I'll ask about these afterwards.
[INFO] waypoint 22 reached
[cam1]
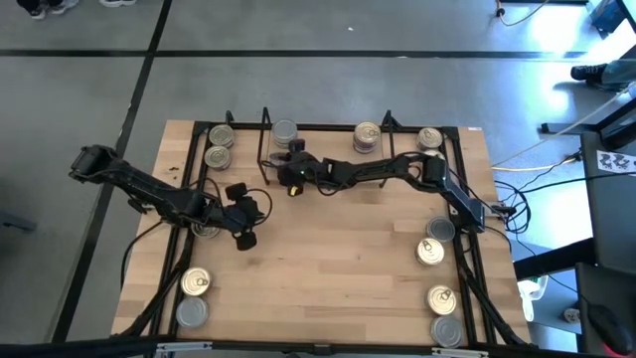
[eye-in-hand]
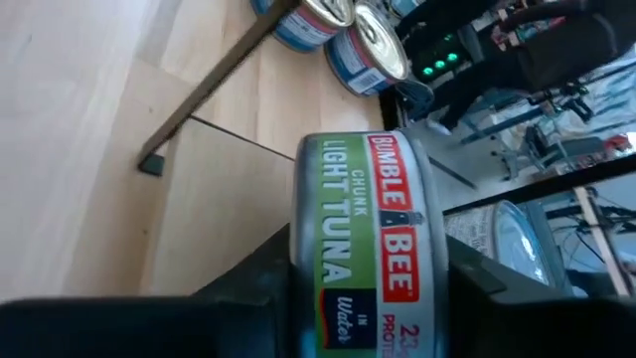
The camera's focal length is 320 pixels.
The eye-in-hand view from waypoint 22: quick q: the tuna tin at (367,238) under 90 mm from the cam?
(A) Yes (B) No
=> A
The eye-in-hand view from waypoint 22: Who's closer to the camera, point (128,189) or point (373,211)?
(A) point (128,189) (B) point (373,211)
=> B
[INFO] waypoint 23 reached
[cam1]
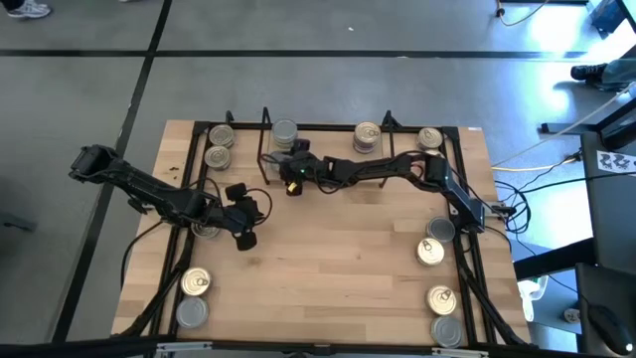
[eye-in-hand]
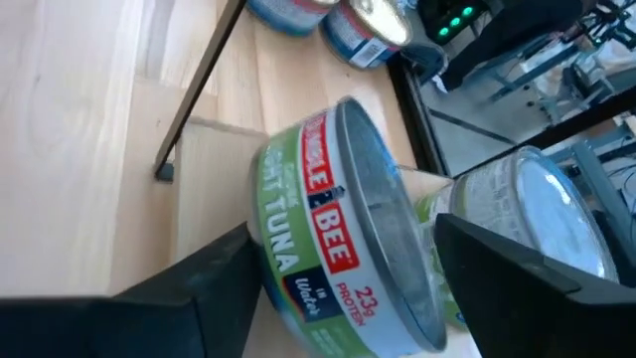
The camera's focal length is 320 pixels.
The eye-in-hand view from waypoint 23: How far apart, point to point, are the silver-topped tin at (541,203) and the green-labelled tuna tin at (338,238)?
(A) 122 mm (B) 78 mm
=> A
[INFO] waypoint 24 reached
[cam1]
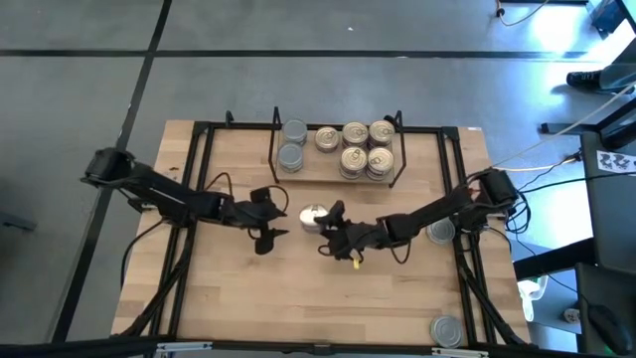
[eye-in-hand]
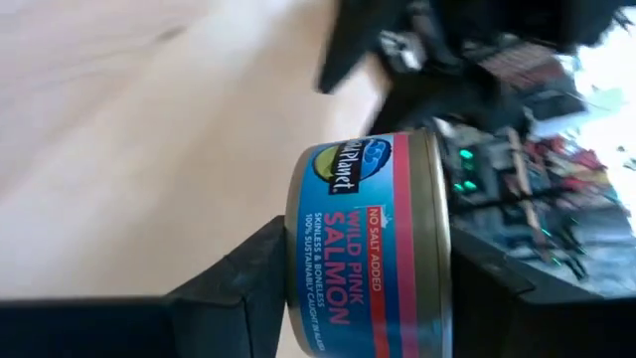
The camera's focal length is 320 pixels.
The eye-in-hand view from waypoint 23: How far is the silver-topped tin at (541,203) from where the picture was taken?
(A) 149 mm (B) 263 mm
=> A
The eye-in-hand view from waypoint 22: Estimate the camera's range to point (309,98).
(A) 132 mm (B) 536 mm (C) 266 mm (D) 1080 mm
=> C
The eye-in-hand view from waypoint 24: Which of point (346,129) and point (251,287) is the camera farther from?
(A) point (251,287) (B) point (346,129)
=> B
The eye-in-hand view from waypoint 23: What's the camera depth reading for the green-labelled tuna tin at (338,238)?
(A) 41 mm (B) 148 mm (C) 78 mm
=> C
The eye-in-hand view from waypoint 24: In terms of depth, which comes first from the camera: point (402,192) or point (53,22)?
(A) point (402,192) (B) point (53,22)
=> A
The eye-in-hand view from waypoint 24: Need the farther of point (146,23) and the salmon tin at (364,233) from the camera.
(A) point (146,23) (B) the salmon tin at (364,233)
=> A
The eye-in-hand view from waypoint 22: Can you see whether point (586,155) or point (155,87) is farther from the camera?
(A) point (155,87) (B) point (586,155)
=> B
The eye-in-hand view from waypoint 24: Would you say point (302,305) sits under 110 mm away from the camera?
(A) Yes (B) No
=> A
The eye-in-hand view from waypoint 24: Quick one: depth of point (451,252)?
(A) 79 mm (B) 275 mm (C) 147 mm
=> A
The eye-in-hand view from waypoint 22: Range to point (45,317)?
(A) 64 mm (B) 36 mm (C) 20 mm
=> B
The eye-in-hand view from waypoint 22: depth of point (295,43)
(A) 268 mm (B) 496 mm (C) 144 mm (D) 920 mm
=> A
